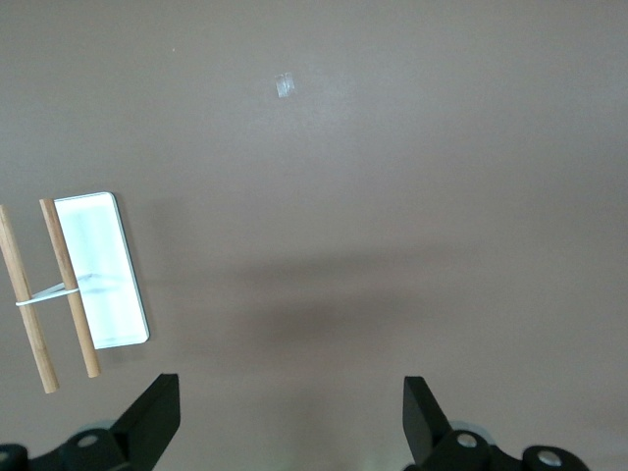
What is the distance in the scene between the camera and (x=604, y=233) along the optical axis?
21.59 inches

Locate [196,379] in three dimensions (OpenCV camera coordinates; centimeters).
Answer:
(-19.4, 22.5, 61.0)

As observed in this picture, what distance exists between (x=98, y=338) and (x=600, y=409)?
805 mm

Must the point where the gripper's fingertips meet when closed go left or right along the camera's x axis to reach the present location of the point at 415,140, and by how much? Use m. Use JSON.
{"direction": "right", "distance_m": 0.148}

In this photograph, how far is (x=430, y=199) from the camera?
54.5 centimetres

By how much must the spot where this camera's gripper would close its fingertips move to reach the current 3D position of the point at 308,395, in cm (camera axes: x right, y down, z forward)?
(-0.3, 19.0, 44.7)

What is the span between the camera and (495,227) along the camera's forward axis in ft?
1.806

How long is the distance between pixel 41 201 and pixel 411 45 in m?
0.508

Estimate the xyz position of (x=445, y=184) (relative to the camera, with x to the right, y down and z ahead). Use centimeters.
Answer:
(18.3, -7.8, 54.0)

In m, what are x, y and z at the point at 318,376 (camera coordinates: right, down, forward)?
(0.002, 0.217, 0.604)

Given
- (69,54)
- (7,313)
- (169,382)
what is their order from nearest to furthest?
(169,382)
(69,54)
(7,313)

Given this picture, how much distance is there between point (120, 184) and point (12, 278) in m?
0.180

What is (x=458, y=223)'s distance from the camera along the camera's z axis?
55.1 centimetres

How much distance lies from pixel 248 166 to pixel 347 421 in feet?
1.427

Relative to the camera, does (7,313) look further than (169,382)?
Yes

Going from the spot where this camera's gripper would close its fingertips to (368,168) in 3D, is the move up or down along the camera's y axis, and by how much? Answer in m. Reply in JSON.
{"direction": "up", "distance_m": 0.163}

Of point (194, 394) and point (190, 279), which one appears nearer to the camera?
point (190, 279)

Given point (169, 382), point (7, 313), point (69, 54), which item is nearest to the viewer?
point (169, 382)

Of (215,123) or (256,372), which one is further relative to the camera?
(256,372)

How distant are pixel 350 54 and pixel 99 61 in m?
0.345

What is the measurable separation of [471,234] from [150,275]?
483 mm

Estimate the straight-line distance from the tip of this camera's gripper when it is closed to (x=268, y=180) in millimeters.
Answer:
412

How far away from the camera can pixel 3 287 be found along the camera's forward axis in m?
0.585

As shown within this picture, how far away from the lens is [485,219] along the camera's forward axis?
549 millimetres

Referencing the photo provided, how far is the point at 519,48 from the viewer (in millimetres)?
503

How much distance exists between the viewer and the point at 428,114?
0.522 m

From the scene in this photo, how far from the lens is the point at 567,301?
1.869ft
